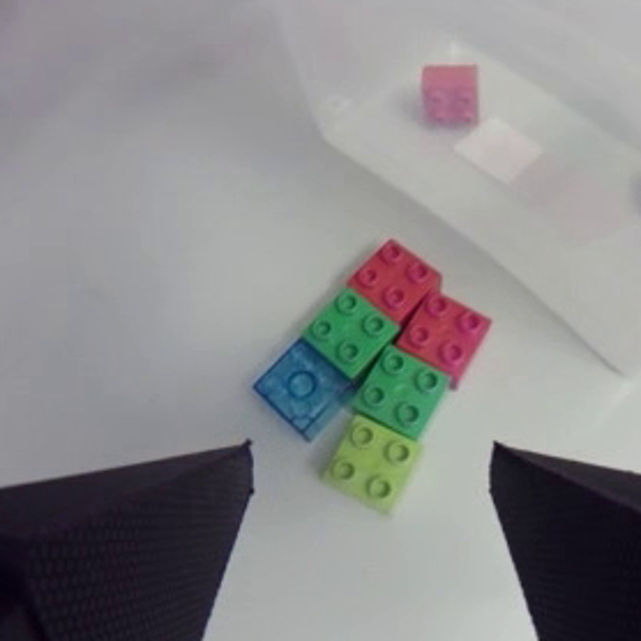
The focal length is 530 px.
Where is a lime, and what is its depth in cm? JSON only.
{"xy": [374, 462], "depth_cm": 20.6}
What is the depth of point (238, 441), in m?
0.231
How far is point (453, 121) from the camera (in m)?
0.291
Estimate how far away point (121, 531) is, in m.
0.061
